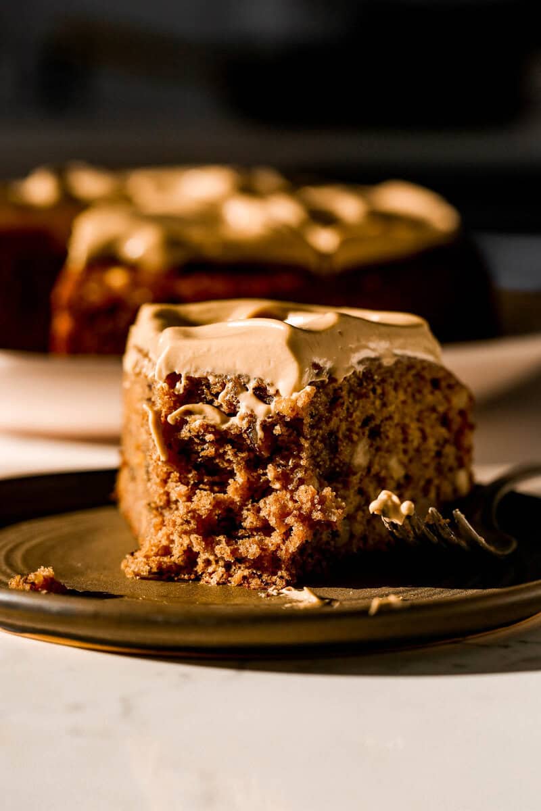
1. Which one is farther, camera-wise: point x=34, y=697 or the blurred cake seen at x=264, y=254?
The blurred cake seen at x=264, y=254.
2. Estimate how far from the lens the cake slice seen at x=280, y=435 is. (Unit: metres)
0.375 m.
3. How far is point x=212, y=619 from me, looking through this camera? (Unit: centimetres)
33.4 cm.
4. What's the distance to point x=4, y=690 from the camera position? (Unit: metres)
0.339 m.
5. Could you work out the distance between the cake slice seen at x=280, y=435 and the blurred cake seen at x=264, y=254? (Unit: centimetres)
20.9 cm.
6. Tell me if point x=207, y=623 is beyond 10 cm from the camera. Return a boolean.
True
